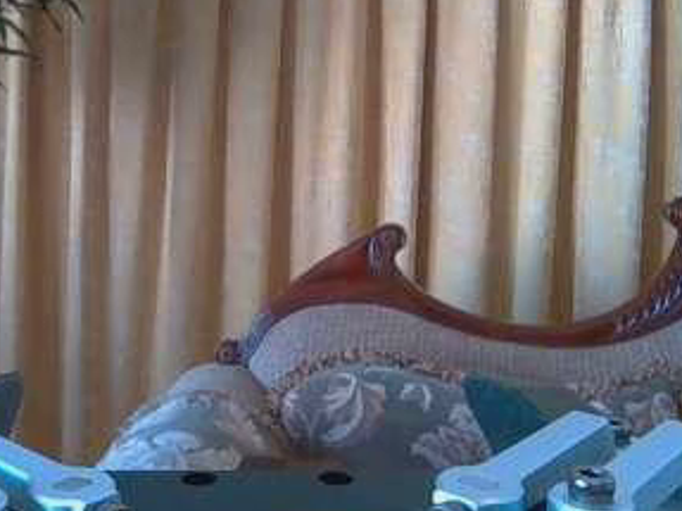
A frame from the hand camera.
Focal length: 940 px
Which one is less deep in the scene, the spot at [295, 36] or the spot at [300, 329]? the spot at [300, 329]
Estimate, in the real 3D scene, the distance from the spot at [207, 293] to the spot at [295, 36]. ~0.73 m
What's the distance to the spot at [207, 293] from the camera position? ~2.54 m
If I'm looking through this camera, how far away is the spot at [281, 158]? ~2.47 m
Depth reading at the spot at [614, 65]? ~2.35 m
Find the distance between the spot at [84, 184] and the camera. ~2.46 m
